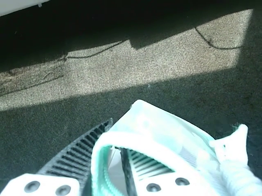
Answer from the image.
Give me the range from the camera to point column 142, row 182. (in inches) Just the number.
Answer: 2.9
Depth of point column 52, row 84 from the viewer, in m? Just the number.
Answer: 0.293
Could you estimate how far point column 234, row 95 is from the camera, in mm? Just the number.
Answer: 244
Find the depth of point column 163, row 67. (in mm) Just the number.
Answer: 264
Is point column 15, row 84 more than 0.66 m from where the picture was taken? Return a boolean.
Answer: false
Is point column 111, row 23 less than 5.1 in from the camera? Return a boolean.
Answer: false
